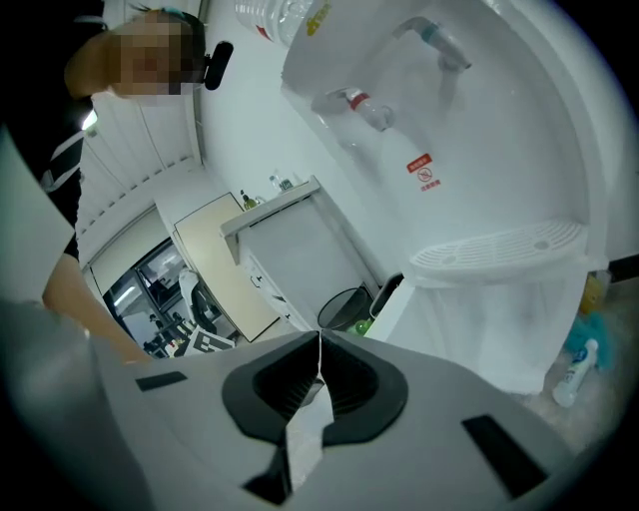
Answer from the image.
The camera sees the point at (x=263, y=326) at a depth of 1.520 meters.
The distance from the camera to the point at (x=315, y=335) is 0.096 meters.
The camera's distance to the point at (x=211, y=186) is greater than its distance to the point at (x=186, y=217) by 0.278 meters.
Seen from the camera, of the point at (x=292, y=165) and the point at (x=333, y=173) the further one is the point at (x=292, y=165).
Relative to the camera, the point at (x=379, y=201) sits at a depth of 0.206 meters.
